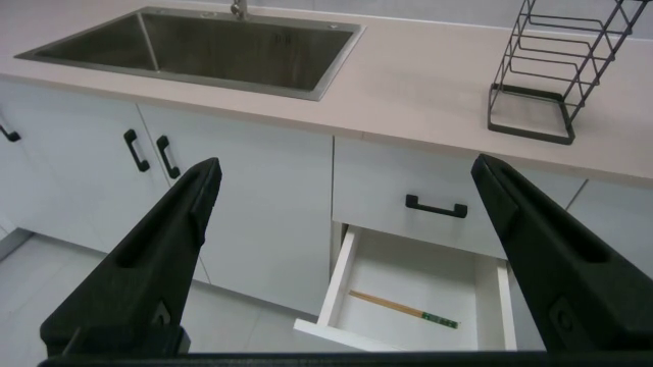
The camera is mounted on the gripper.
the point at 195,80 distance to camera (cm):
63.7
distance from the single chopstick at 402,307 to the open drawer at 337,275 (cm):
19.9
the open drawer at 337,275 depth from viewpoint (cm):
64.6
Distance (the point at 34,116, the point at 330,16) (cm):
77.7
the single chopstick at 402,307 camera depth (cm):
74.1
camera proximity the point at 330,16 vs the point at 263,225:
point at 263,225
